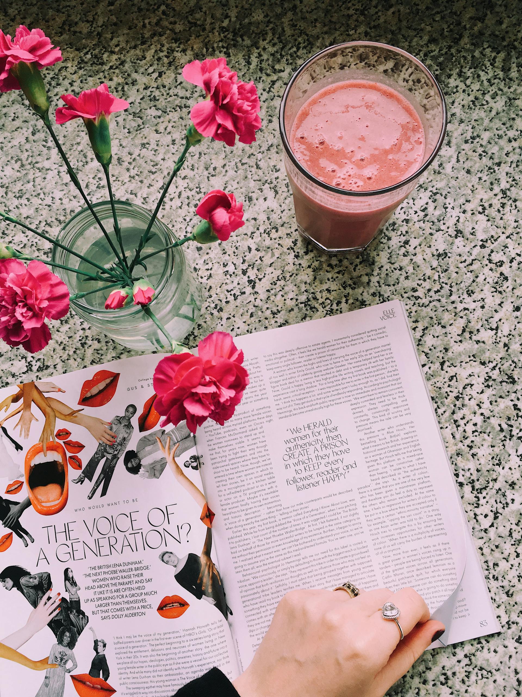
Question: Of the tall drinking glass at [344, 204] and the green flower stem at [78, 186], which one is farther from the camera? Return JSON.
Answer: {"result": "tall drinking glass"}

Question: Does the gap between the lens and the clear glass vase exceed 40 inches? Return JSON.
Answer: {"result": false}

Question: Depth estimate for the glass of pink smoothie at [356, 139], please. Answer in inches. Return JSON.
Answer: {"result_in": 19.7}

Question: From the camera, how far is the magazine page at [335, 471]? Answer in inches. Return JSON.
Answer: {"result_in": 21.8}

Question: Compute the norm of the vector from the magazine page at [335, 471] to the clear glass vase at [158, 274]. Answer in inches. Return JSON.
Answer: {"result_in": 8.1}

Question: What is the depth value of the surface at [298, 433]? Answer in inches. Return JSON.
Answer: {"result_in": 22.0}

